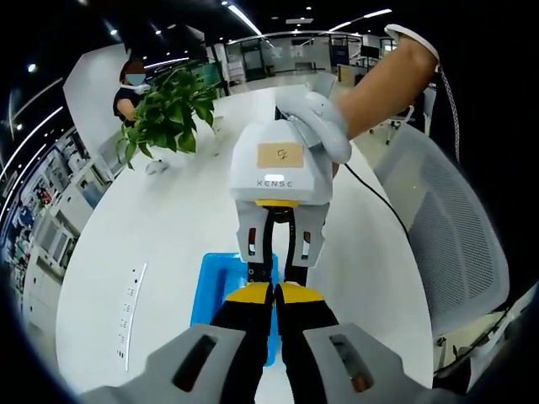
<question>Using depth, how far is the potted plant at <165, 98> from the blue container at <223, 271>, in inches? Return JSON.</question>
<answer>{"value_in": 21.2}</answer>
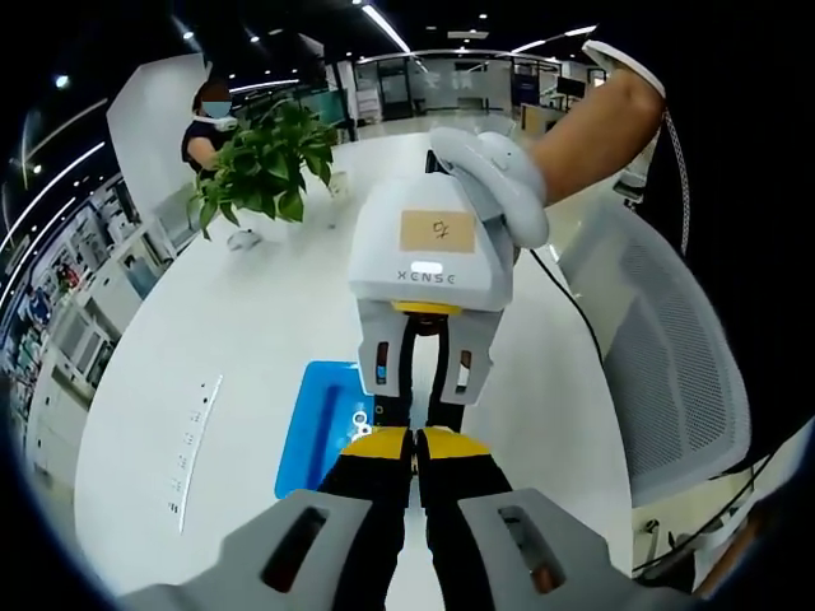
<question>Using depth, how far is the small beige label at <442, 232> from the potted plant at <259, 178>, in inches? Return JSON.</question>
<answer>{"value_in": 21.5}</answer>
